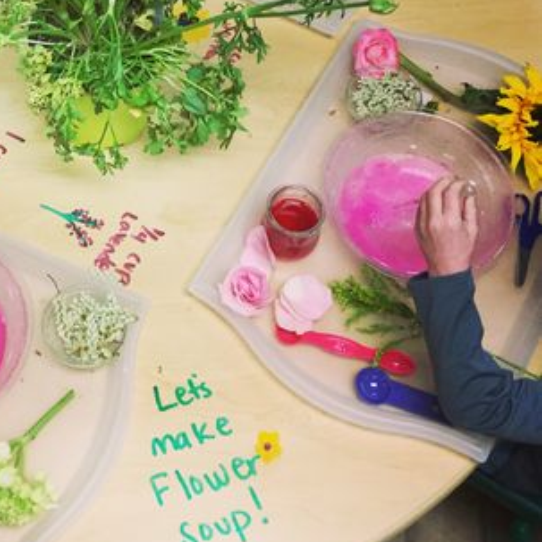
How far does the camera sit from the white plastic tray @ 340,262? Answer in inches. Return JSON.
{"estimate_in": 54.4}
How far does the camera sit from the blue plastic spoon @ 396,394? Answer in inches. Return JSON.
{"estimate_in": 51.2}
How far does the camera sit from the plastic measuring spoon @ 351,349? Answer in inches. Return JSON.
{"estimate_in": 52.2}
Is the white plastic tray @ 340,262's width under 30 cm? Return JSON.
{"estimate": false}
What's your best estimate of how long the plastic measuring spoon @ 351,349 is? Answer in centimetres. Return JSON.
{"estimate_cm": 12.9}
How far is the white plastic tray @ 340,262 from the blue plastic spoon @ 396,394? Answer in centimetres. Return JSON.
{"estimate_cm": 14.3}
